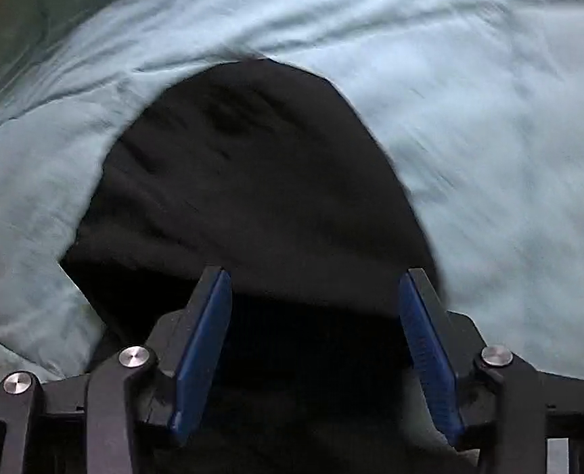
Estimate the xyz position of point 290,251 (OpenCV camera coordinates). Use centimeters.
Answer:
(-0.1, 0.7, 20.4)

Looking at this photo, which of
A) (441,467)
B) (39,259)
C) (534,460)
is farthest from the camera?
(39,259)

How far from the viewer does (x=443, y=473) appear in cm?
17.7

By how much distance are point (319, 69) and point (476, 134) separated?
0.448 ft

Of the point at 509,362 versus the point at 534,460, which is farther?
the point at 509,362

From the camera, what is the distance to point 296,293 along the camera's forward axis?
0.627 feet

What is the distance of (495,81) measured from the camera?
242mm

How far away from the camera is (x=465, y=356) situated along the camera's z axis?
0.262ft

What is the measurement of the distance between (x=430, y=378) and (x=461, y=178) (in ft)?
0.59

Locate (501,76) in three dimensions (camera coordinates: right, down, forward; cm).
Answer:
(14.2, -10.5, 24.0)

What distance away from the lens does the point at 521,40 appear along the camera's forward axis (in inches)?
9.38

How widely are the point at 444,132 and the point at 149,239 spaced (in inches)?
7.69

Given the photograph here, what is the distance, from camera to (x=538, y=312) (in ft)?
0.64

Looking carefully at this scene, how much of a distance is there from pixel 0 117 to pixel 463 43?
0.73 metres

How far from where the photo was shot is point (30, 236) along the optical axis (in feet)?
1.33

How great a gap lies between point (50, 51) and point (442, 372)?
0.74m

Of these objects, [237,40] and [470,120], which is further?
[237,40]

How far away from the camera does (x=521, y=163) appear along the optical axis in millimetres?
221

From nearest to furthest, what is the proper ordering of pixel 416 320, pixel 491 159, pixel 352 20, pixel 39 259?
pixel 416 320, pixel 491 159, pixel 352 20, pixel 39 259

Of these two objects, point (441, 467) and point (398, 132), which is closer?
point (441, 467)

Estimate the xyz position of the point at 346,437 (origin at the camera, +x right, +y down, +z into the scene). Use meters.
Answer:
(0.027, 0.108, 0.203)

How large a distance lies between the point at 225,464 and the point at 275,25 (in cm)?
35.1

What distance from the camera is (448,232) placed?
231mm
